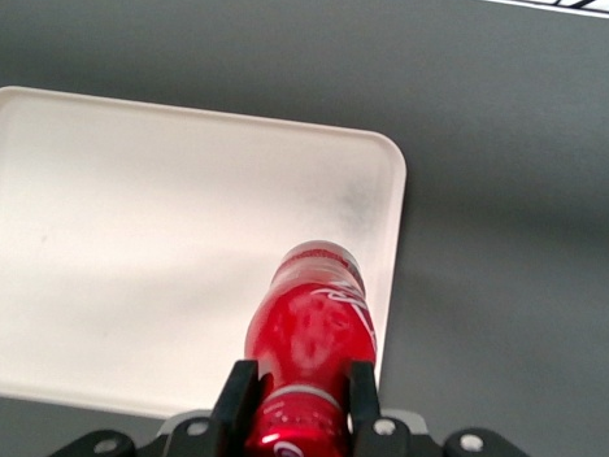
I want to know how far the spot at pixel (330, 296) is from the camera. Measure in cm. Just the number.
16.3
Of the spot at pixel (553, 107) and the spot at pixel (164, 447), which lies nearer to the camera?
spot at pixel (164, 447)
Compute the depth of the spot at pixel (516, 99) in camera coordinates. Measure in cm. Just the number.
42.1
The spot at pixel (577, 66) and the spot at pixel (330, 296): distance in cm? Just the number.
38.0
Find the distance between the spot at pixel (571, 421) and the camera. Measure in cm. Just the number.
42.2
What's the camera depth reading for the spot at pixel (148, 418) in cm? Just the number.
44.2
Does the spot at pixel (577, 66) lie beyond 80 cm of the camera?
No
